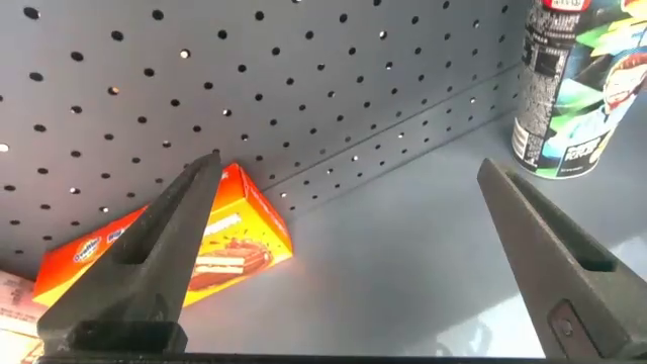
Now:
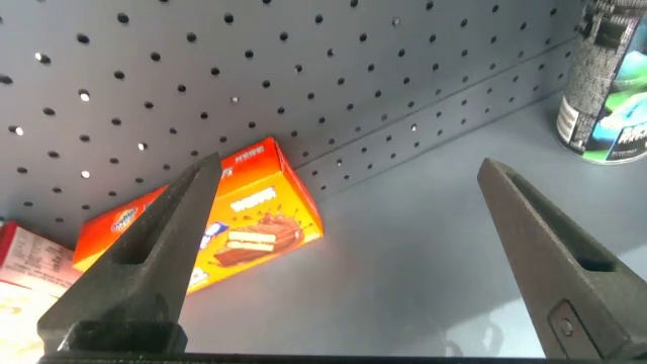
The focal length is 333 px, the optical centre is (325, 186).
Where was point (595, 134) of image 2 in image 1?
[544, 153]
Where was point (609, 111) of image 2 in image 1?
[554, 132]
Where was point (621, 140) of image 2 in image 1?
[567, 158]
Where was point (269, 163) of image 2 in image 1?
[234, 189]
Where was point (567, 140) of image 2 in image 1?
[521, 157]
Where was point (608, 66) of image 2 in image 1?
[547, 92]
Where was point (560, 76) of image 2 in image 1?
[515, 95]
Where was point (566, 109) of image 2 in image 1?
[518, 129]
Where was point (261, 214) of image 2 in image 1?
[227, 239]
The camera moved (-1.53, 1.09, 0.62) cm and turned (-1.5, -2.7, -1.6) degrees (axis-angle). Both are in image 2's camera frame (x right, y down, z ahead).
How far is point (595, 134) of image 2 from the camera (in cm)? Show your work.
In image 1: (544, 153)
Lens distortion: small
With the camera's turn undone = (544, 153) rotated by (1.5, 2.7, 1.6) degrees = (569, 150)
Disparity in x = 569 - 595 = -26 px
Pixels from centre = 569 - 325 = 244 px
Depth = (focal length * move right - pixels from centre * move ahead) / disparity = (333 * (-1.53) - 244 * 0.62) / (-26) = (-509.49 - 151.28) / (-26) = -660.77 / (-26) = 25.4 cm
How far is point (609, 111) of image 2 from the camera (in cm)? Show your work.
In image 1: (554, 132)
Lens distortion: small
With the camera's turn undone = (554, 132) rotated by (1.5, 2.7, 1.6) degrees = (581, 128)
Disparity in x = 581 - 609 = -28 px
Pixels from centre = 581 - 325 = 256 px
Depth = (focal length * move right - pixels from centre * move ahead) / disparity = (333 * (-1.53) - 256 * 0.62) / (-28) = (-509.49 - 158.72) / (-28) = -668.21 / (-28) = 23.9 cm
